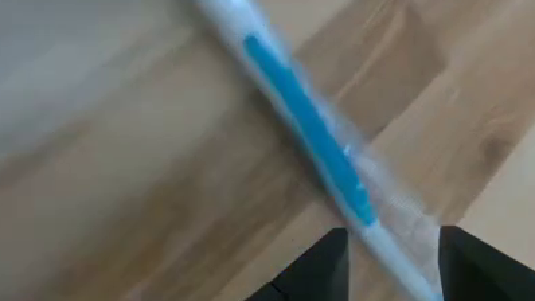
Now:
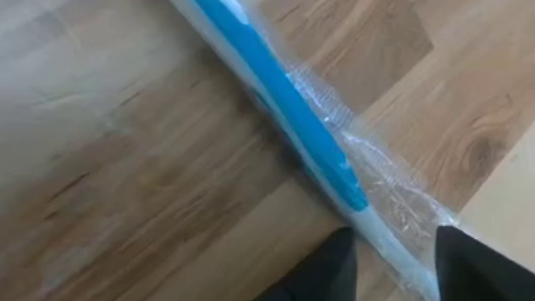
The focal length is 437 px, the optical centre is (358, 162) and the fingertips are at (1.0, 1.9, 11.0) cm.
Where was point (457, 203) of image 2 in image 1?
[471, 194]
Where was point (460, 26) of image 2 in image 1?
[470, 44]
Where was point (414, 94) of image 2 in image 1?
[434, 104]
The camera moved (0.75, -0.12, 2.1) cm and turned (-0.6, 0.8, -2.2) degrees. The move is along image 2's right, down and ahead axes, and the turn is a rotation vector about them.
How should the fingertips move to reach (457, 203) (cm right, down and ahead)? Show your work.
Same point in image 1: (471, 194)
Lens distortion: small
With the camera's turn undone = (471, 194) rotated by (0.6, -0.8, 2.2) degrees = (463, 193)
Disparity in y = 193 - 203 = -10 px
Pixels from centre = 193 - 162 = 31 px
Depth = (focal length * move down - pixels from centre * move ahead) / disparity = (437 * (-0.12) - 31 * 2.1) / (-10) = (-52.44 - 65.1) / (-10) = -117.54 / (-10) = 11.8 cm
Right of the camera = (x - centre x) * depth / focal length = (457 - 358) * 11.8 / 437 = 2.7 cm
Down from the camera = (y - centre y) * depth / focal length = (203 - 162) * 11.8 / 437 = 1.1 cm
From the fingertips = (right, down, depth) - fingertips = (2.7, 1.1, 11.8) - (1.0, 1.9, 11.0) = (1.7, -0.8, 0.8) cm
If I closed now, would that point be between the fingertips? maybe
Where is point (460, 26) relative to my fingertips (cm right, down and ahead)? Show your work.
Same point in image 1: (470, 44)
Lens distortion: small
With the camera's turn undone = (470, 44) rotated by (0.6, -0.8, 2.2) degrees = (468, 44)
Disparity in y = 44 - 26 = 18 px
Pixels from centre = 44 - 162 = -118 px
Depth = (focal length * move down - pixels from centre * move ahead) / disparity = (437 * (-0.12) - (-118) * 2.1) / 18 = (-52.44 - (-247.8)) / 18 = 195.36 / 18 = 10.9 cm
Right of the camera = (x - centre x) * depth / focal length = (460 - 358) * 10.9 / 437 = 2.5 cm
Down from the camera = (y - centre y) * depth / focal length = (26 - 162) * 10.9 / 437 = -3.4 cm
From the fingertips = (right, down, depth) - fingertips = (2.5, -3.4, 10.9) - (1.0, 1.9, 11.0) = (1.5, -5.3, -0.1) cm
If I closed now, would that point be between the fingertips? no
